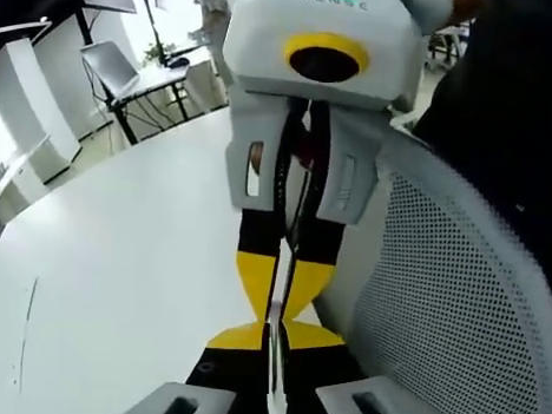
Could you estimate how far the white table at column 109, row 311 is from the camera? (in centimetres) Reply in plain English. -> That's 29.2 cm.
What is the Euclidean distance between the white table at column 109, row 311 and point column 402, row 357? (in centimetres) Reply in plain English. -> ~39.2 cm
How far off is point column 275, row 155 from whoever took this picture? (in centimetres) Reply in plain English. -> The depth is 12.0 cm.
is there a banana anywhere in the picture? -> no, there's no banana in view.
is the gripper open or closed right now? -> closed or very nearly closed
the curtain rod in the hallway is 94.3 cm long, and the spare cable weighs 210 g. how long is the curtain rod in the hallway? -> the curtain rod is 94.3 cm long.
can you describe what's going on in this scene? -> a gripper with black and yellow fingers is held over a big, mostly bare white surface. there's a grey mesh surface on the right, and a bright room with a desk, a screen and a bit of greenery in the background.
